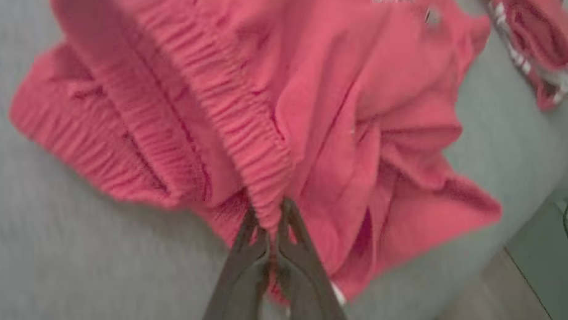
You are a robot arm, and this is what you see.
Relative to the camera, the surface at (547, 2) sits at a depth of 30.8 centimetres.
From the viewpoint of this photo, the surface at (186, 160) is 11.5 centimetres away.
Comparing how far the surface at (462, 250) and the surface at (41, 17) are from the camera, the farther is the surface at (462, 250).
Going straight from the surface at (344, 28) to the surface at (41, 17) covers 13.2 centimetres.
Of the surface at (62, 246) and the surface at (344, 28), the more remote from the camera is the surface at (344, 28).
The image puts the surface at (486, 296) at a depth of 65.6 centimetres.
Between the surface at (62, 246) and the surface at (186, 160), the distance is 5.3 centimetres.
